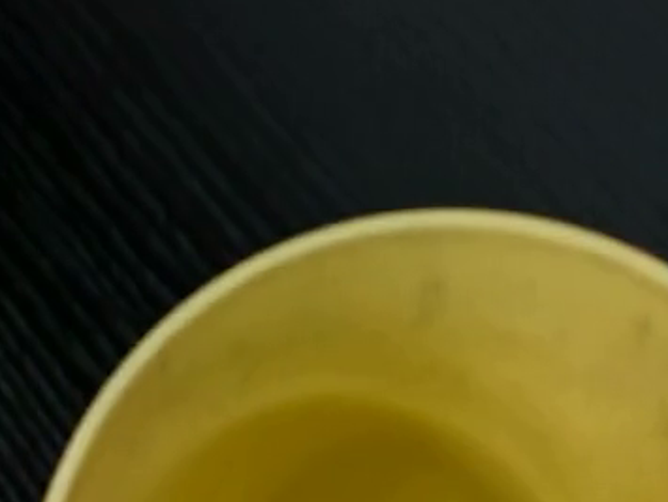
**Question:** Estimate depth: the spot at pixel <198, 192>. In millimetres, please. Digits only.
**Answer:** 193

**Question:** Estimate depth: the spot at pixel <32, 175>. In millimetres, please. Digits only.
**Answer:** 192

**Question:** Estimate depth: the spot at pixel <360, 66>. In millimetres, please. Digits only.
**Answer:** 200

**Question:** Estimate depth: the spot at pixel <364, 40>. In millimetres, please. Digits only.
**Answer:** 202

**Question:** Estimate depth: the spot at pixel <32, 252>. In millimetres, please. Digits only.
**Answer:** 188

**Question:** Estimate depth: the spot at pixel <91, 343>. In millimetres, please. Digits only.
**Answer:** 185

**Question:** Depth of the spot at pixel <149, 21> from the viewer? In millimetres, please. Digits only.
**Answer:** 200

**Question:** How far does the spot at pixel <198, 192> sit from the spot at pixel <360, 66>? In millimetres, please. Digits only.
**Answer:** 36

